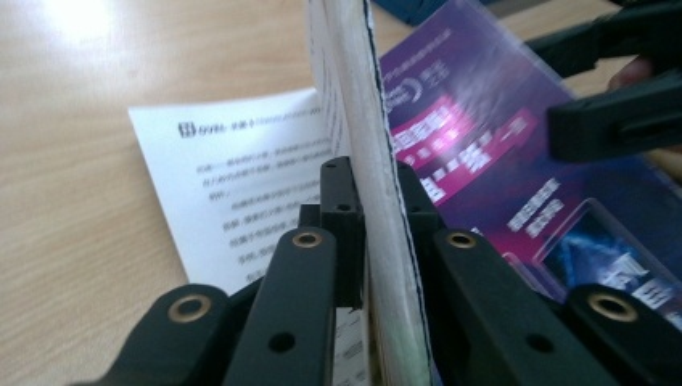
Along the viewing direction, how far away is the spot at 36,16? Around 0.183 m.
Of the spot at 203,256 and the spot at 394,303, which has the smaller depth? It looks like the spot at 394,303 is nearer.
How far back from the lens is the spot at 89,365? Estimated at 0.096 m.
